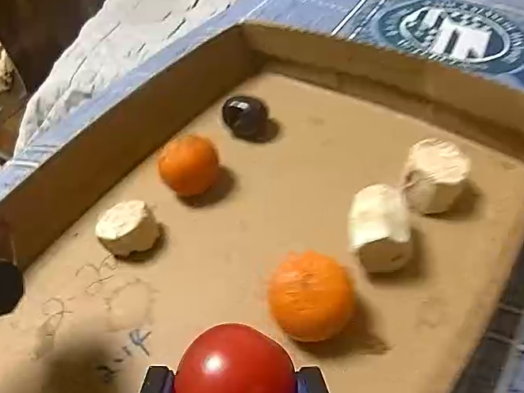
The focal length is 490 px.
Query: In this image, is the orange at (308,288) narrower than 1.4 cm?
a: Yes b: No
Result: b
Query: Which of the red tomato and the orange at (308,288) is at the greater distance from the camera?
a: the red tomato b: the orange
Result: b
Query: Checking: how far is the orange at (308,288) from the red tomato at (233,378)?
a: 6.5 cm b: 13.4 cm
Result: a
